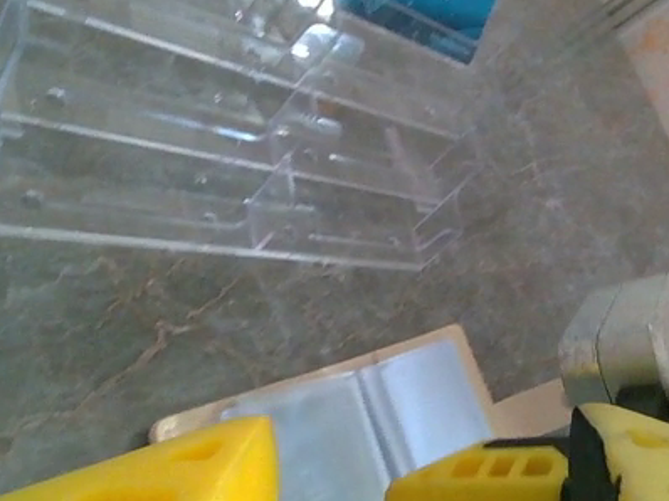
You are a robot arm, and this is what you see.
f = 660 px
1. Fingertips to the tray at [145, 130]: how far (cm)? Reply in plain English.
The tray at [145, 130] is located 17.9cm from the end effector's fingertips.
